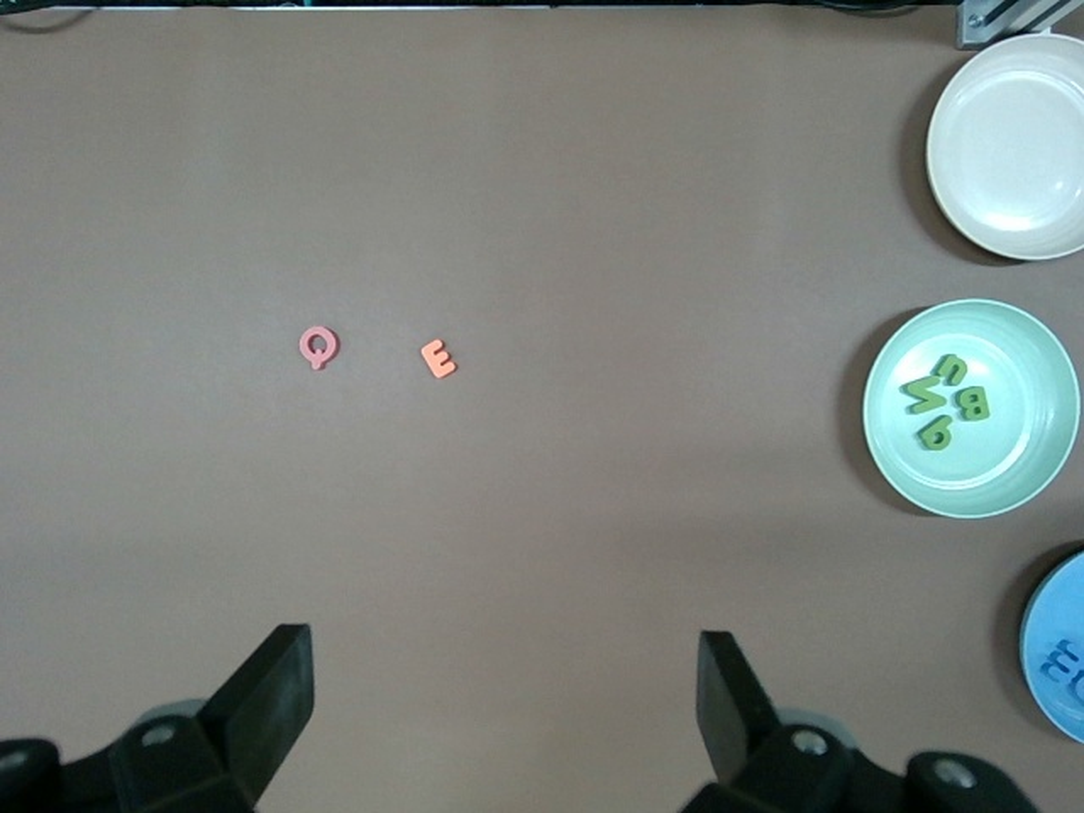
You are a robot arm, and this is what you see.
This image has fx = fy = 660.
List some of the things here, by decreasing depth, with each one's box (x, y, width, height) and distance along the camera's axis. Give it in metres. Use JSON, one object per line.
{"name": "green letter", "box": [903, 376, 44, 39], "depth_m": 0.603}
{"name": "green letter", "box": [918, 415, 34, 36], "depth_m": 0.603}
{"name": "green letter", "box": [955, 386, 36, 36], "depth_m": 0.602}
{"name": "green plate", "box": [864, 300, 217, 218], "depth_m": 0.602}
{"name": "pink letter", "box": [300, 327, 39, 44], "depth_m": 0.602}
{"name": "green letter", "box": [933, 354, 34, 32], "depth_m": 0.602}
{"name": "white plate", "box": [926, 34, 158, 225], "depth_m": 0.601}
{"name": "orange letter", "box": [420, 339, 37, 40], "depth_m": 0.601}

